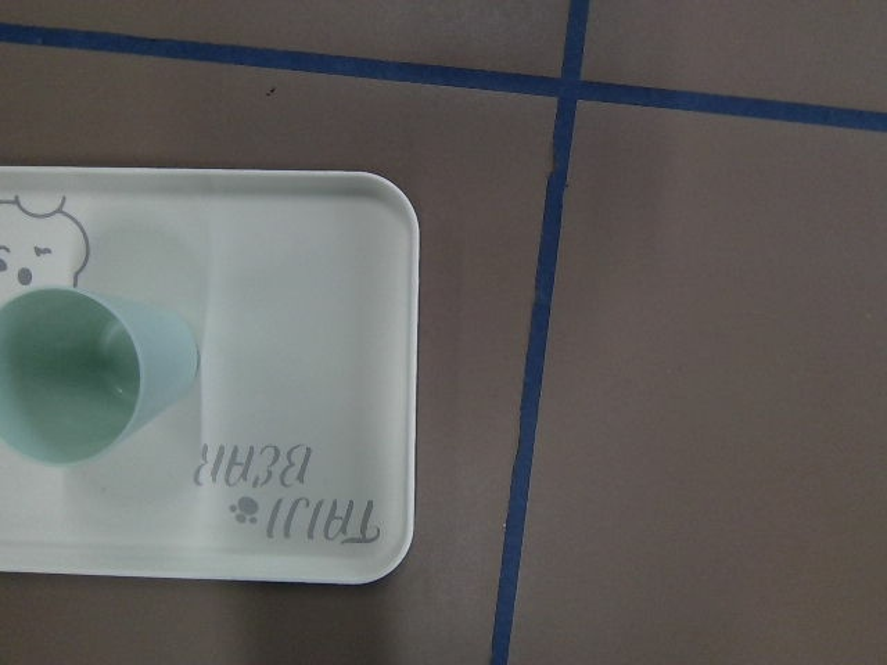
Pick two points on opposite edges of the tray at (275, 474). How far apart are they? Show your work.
Real size: about 22.4 cm
Opposite edges: (203, 577), (210, 170)
Size in the image = sqrt((210 - 203)^2 + (577 - 170)^2) = 407 px
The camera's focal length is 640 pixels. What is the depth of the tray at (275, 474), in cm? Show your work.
Depth = focal length * real size / size in the image = 640 * 22.4 / 407 = 35.2 cm
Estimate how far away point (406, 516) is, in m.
0.353
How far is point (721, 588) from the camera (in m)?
0.357
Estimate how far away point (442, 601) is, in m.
0.360
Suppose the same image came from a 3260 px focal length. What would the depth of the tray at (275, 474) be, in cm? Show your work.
Depth = focal length * real size / size in the image = 3260 * 22.4 / 407 = 179.4 cm
